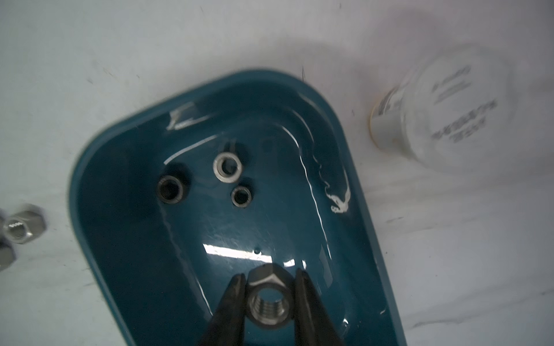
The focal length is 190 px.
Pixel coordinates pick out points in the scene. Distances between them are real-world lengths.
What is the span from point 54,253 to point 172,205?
124 millimetres

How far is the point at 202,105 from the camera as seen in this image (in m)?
0.114

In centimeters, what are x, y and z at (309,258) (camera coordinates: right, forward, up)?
(3.5, 17.8, -7.4)

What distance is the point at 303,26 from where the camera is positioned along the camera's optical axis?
15.5 centimetres

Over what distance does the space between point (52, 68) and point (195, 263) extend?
0.196 metres

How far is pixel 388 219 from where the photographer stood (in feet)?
0.577

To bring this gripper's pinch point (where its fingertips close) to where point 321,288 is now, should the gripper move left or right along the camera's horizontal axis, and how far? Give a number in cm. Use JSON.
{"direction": "right", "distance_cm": 4.7}

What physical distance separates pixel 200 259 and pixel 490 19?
306mm

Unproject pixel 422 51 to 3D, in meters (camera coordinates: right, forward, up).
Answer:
(0.123, 0.157, 0.092)

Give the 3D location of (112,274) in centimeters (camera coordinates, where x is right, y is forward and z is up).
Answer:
(-9.7, 11.9, -5.8)

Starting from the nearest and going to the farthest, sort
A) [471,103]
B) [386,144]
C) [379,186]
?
1. [471,103]
2. [386,144]
3. [379,186]

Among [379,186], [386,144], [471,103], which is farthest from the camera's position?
[379,186]

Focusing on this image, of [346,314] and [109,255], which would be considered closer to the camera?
[109,255]

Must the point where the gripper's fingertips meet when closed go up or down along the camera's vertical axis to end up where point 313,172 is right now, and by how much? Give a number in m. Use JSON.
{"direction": "up", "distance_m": 0.051}

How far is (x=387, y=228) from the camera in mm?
177

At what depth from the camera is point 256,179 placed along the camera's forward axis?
169 mm

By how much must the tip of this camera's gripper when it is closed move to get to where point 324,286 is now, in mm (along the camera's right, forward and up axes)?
(49, 86, -49)

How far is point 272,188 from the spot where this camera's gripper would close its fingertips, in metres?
0.084

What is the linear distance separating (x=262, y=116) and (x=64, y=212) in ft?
0.646

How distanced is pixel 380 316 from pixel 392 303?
0.029m

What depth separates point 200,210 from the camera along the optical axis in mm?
173

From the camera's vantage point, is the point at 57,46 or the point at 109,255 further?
the point at 57,46

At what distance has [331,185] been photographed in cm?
14.7

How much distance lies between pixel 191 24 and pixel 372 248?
0.667ft

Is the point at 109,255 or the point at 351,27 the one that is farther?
the point at 351,27

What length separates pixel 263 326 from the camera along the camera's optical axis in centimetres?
8.6

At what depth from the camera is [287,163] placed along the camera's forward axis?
167 millimetres
